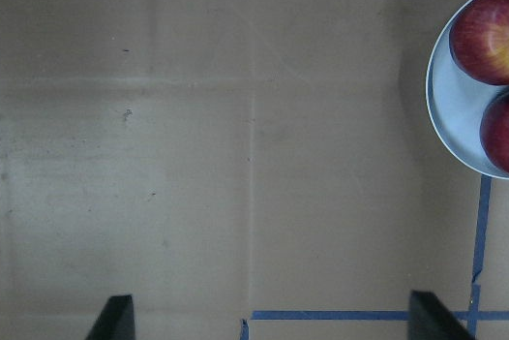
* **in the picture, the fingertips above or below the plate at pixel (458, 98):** below
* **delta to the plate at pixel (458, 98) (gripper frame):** right: 0.195 metres, up: 0.074 metres, forward: 0.265 metres
